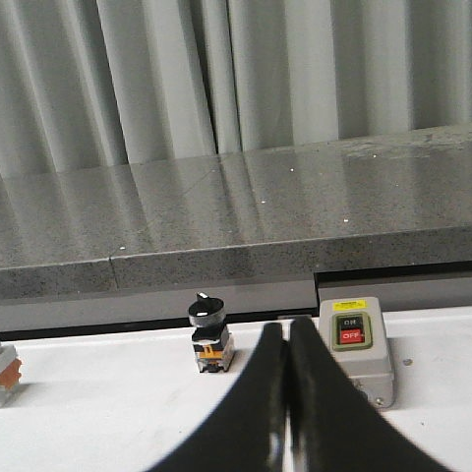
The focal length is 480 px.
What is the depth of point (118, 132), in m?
1.159
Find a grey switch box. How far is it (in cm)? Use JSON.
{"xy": [356, 361], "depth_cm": 37.6}
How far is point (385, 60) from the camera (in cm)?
105.9
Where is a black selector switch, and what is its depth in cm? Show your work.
Location: (207, 333)
Edge pixels: (206, 295), (216, 371)
Size in the image = sqrt((216 - 206)^2 + (371 - 295)^2) = 77 px
Actual size ≈ 7.4 cm
Depth = focal length * actual size / size in the image = 480 * 7.4 / 77 = 46.1 cm
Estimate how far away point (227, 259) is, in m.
0.522
